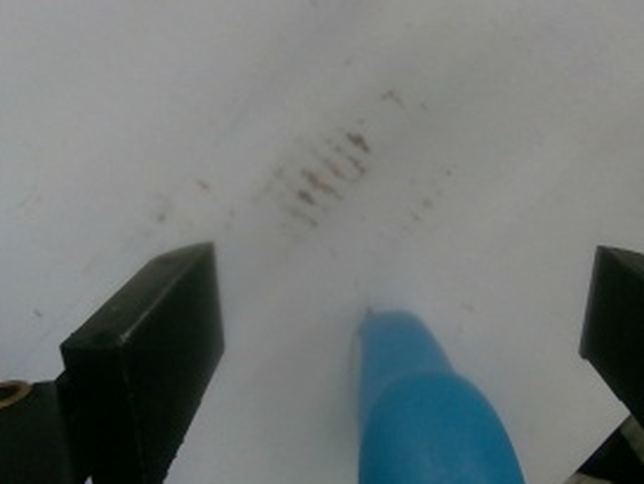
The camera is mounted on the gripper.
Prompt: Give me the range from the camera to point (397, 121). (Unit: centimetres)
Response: 30.4 cm.

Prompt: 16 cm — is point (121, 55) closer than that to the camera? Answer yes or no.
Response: No.

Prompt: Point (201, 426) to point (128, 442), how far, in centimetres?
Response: 25.6 cm.

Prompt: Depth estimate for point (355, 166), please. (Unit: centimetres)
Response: 30.6 cm.

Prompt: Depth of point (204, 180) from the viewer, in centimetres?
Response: 30.9 cm.

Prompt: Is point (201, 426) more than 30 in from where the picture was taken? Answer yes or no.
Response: No.

